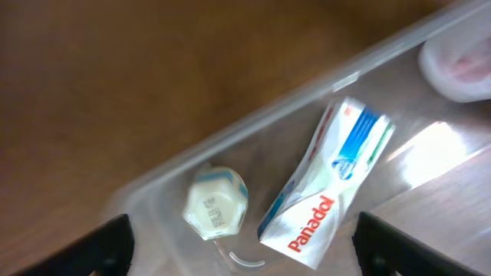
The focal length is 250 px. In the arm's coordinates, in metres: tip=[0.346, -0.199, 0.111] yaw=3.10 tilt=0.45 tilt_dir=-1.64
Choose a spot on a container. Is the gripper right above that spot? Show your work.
Container: pixel (259, 146)
Spot straight below the gripper: (243, 184)
Gap right in the image ≈ 0.014 m
Gap up in the image ≈ 0.026 m
Image right, in the arm's axes = (cos(yaw), sin(yaw)) = (cos(3.10), sin(3.10)) = (-0.999, 0.042)
Image up, in the arm's axes = (-sin(yaw), cos(yaw)) = (-0.042, -0.999)
Move = gap right × image right + gap up × image up = 0.014 × (-0.999, 0.042) + 0.026 × (-0.042, -0.999) = (-0.015, -0.025) m
New position = tip + move = (0.346, -0.199) + (-0.015, -0.025) = (0.331, -0.224) m
Length of the move = √((-0.015)² + (-0.025)²) = 0.029 m
Lined up (within 0.02 m)? 0.029 ≥ 0.02, so no
